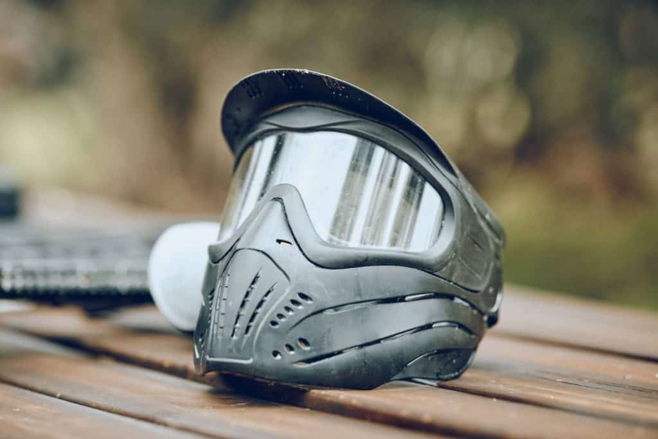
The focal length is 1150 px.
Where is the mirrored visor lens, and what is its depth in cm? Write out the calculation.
Location: (340, 191)
Edge pixels: (238, 167), (441, 215)
Size in the image = sqrt((441 - 238)**2 + (215 - 167)**2) = 209 px
Actual size ~ 15.5 cm
Depth = focal length * actual size / size in the image = 1150 * 15.5 / 209 = 85.3 cm
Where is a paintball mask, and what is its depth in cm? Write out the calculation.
Location: (341, 243)
Edge pixels: (259, 72), (407, 378)
Size in the image = sqrt((407 - 259)**2 + (378 - 72)**2) = 340 px
Actual size ~ 25.1 cm
Depth = focal length * actual size / size in the image = 1150 * 25.1 / 340 = 84.9 cm
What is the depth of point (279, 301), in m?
0.83
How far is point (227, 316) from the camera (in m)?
0.84
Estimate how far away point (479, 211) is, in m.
0.91
